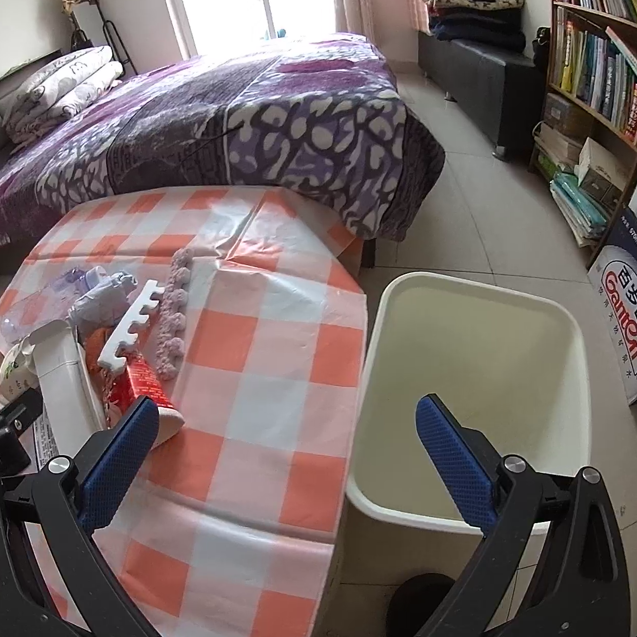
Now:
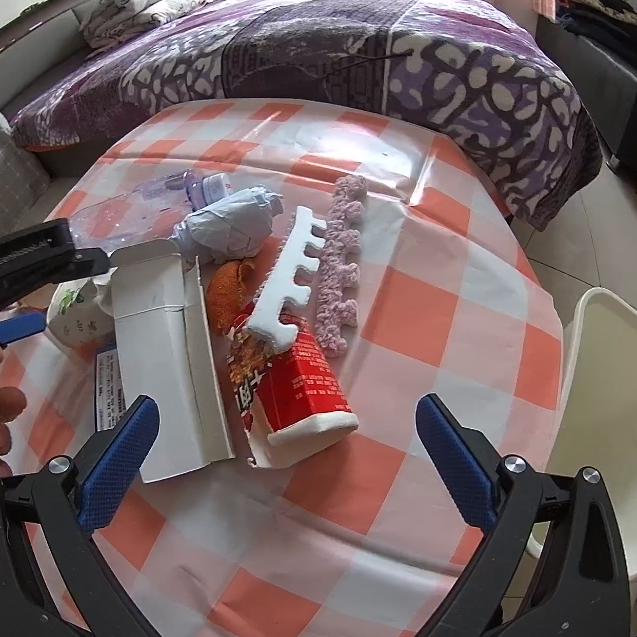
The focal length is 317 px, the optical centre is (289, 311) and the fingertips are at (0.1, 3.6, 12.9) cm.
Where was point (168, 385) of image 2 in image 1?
[74, 414]
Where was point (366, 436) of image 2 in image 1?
[194, 429]
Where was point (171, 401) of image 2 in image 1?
[75, 422]
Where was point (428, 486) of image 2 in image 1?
[244, 460]
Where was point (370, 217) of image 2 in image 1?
[194, 276]
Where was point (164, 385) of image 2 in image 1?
[72, 414]
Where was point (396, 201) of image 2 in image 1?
[213, 259]
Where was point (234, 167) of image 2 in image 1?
[112, 258]
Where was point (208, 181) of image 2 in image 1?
[89, 274]
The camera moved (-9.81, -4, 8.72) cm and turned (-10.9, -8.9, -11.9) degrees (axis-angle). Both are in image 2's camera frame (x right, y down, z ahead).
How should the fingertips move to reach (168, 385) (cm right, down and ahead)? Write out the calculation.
In image 1: (74, 414)
Lens distortion: too large to triangulate
Depth ≈ 18.3 cm
Right of the camera ≈ -7.5 cm
Down from the camera ≈ 4.6 cm
From the fingertips = (right, down, depth) − fingertips = (-7.5, 4.6, 18.3) − (0.1, 3.6, 12.9) = (-7.6, 1.0, 5.4) cm
Is that point where the fingertips would close? no
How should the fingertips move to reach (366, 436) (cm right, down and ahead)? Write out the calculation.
In image 1: (194, 429)
Lens distortion: too large to triangulate
Depth ≈ 17.5 cm
Right of the camera ≈ 4.6 cm
Down from the camera ≈ 7.5 cm
From the fingertips = (right, down, depth) − fingertips = (4.6, 7.5, 17.5) − (0.1, 3.6, 12.9) = (4.5, 3.9, 4.6) cm
Is that point where the fingertips would close? no
